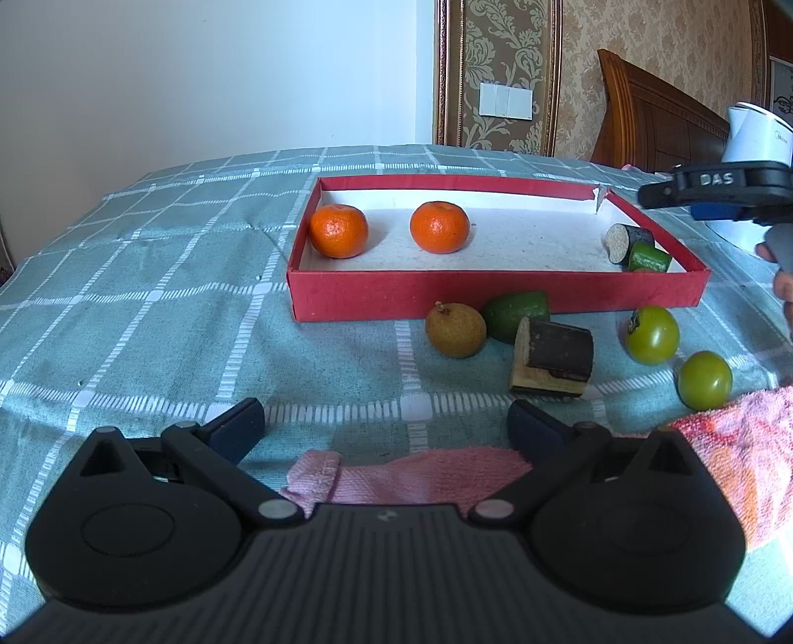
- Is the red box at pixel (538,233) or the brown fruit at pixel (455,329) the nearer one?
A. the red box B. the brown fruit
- B
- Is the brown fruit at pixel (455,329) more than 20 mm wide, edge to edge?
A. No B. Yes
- B
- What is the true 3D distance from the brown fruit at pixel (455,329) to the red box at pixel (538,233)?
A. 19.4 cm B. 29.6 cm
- A
